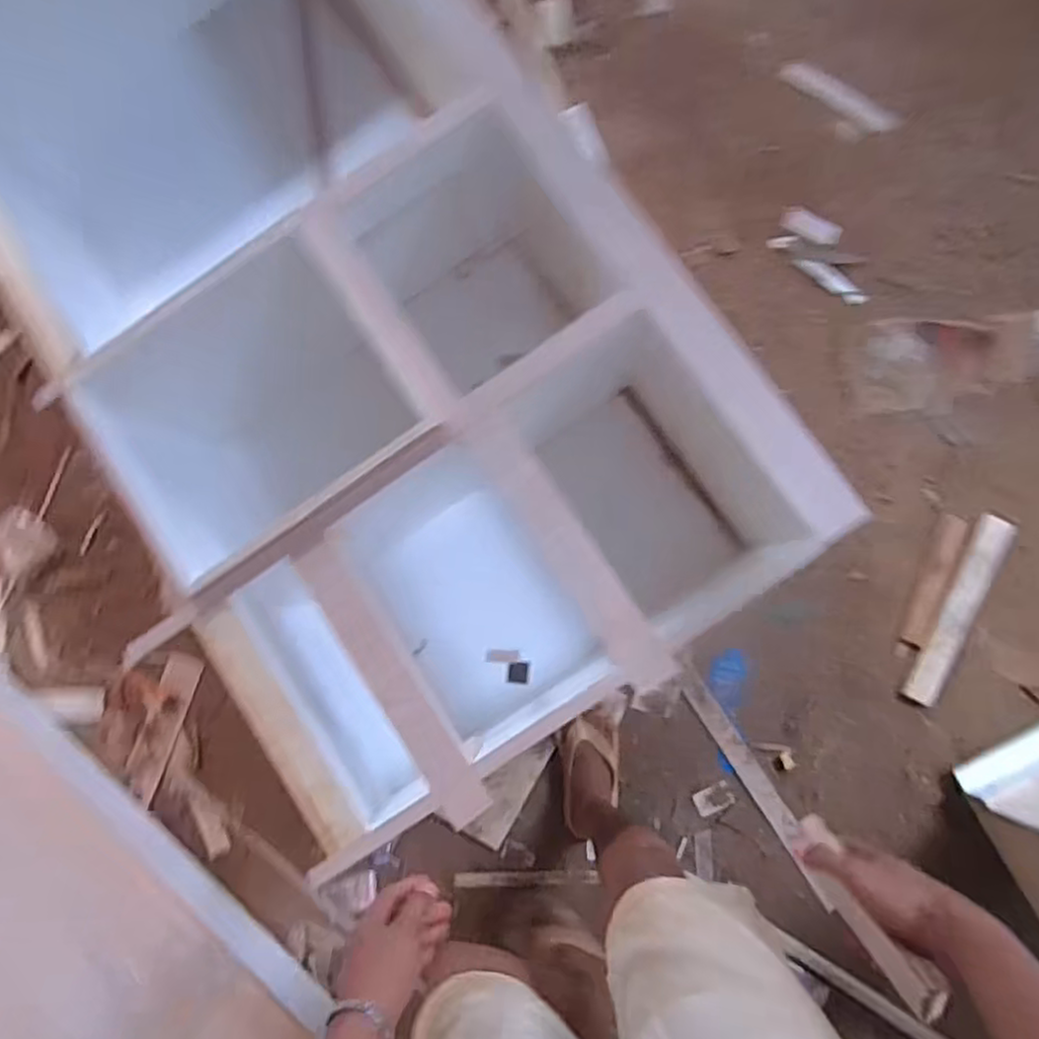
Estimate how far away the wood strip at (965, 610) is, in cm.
123.6
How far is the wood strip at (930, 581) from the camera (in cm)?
125.3
